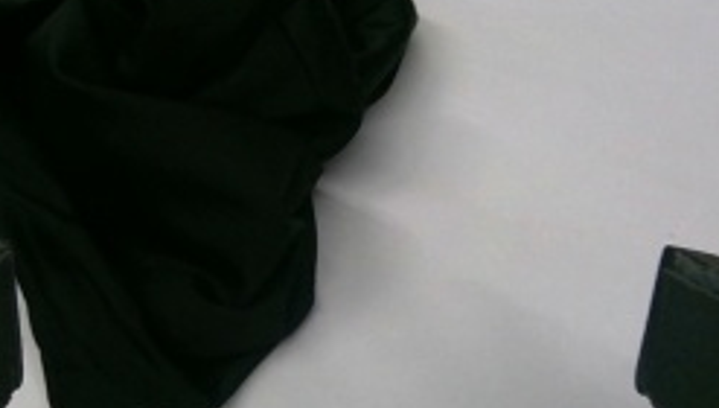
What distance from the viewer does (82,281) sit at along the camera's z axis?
0.559 feet

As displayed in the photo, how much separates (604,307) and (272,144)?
9.9 cm

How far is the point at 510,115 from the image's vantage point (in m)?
0.237

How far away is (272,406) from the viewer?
6.43 inches

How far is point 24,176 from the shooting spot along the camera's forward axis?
17.1 centimetres

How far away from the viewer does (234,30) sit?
0.591 ft

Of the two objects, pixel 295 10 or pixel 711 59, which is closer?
pixel 295 10

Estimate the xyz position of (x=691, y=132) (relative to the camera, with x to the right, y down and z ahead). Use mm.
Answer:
(106, -23, 223)

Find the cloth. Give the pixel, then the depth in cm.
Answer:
(158, 138), 16.3 cm

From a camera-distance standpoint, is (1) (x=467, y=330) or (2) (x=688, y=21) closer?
(1) (x=467, y=330)

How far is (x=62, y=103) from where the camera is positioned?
161mm

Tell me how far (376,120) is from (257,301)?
94 millimetres

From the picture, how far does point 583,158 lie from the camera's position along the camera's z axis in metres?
0.219

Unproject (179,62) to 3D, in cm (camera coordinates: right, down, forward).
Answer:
(-5.1, -4.0, 17.5)

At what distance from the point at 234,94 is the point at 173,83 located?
0.059 ft

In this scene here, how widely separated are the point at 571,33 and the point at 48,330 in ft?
0.738

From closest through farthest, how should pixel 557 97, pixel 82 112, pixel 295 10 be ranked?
1. pixel 82 112
2. pixel 295 10
3. pixel 557 97

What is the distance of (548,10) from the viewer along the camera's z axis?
0.927 feet
